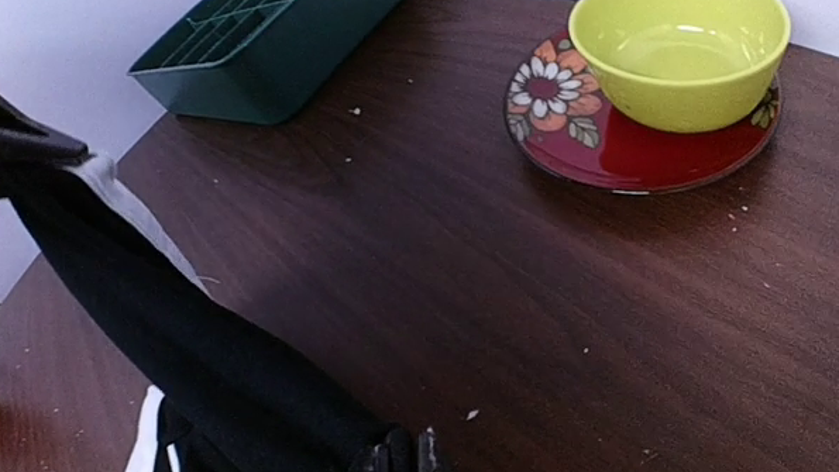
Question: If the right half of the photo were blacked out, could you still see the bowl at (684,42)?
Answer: No.

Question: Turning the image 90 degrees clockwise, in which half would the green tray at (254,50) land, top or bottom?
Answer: Top.

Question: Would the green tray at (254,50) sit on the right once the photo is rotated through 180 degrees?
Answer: Yes.

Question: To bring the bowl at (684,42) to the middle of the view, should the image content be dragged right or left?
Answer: Left.

